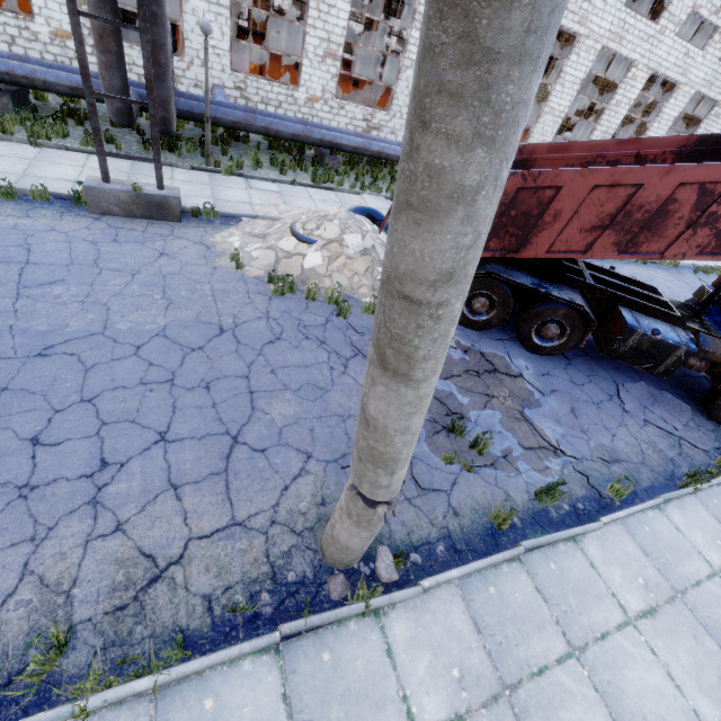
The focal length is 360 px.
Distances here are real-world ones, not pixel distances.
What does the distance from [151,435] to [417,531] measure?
3474mm

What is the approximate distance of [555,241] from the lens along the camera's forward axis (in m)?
6.43

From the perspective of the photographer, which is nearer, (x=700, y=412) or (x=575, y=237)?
(x=575, y=237)

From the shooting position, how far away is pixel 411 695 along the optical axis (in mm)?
3275

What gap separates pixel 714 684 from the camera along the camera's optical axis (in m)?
4.01

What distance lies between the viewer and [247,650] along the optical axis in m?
3.10

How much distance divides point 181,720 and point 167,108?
1180 cm

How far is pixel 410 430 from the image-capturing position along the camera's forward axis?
86.2 inches

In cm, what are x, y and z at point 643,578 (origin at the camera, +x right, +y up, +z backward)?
(372, -287, -474)

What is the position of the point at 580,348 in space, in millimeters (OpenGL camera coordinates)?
(5432, 292, -8891)

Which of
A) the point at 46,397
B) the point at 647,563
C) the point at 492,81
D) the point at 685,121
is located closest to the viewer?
the point at 492,81

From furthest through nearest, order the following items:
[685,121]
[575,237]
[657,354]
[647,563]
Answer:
[685,121], [657,354], [575,237], [647,563]

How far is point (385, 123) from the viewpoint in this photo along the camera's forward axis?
17797 mm

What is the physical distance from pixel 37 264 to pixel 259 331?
3.90m

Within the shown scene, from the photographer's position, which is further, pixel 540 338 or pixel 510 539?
pixel 540 338

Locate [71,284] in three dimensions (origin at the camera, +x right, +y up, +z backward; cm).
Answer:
(-480, 126, -599)

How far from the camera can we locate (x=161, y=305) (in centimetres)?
617

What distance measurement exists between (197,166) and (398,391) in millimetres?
11842

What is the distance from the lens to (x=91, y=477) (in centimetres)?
392

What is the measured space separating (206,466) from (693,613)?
6.36 meters

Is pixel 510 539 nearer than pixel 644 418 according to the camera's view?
Yes

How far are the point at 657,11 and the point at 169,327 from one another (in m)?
41.1

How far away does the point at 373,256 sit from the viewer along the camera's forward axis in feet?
26.6
